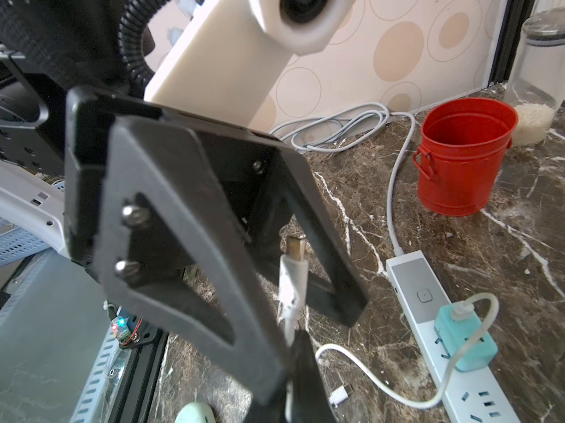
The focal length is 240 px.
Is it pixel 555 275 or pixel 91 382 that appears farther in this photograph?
pixel 91 382

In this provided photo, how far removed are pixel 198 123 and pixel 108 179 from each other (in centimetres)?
3.6

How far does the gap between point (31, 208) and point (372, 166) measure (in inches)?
19.86

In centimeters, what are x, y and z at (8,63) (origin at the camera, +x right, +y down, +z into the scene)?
(-14.9, -7.5, 13.2)

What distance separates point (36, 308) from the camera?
53.1 centimetres

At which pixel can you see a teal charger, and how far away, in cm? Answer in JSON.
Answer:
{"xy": [464, 340], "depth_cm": 18.4}

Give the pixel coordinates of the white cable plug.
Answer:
[292,279]

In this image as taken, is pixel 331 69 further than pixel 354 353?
Yes

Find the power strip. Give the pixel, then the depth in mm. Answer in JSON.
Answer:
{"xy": [472, 399], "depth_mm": 194}

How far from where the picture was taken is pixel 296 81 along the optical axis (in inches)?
20.57

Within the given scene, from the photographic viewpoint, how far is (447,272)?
289mm

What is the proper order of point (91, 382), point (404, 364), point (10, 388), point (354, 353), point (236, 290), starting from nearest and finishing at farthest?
point (236, 290)
point (404, 364)
point (354, 353)
point (91, 382)
point (10, 388)

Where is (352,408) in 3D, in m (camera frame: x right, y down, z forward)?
(0.073, 0.189, 0.242)

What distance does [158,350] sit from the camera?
36.3 centimetres

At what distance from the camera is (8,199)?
0.281m

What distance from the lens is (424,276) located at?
0.871 feet

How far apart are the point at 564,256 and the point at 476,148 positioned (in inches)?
6.01

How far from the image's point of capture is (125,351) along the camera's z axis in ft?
1.241

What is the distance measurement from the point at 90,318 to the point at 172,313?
0.521m

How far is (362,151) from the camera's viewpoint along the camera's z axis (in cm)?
48.7
